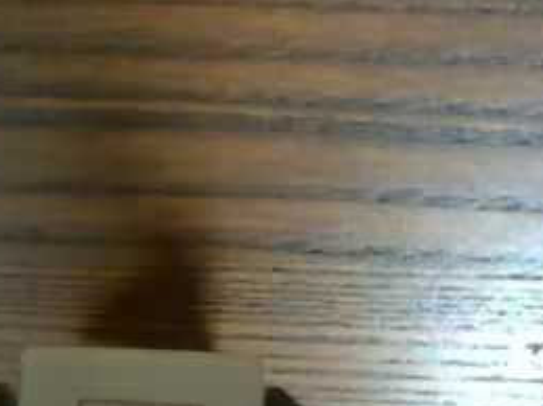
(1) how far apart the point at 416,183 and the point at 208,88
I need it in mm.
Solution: Just about 33 mm.
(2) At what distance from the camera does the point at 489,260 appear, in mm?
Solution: Around 110 mm.
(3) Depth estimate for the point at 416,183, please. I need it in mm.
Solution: 104 mm.
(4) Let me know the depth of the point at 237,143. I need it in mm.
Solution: I'd estimate 100 mm.
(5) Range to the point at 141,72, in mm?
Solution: Somewhere near 94 mm.
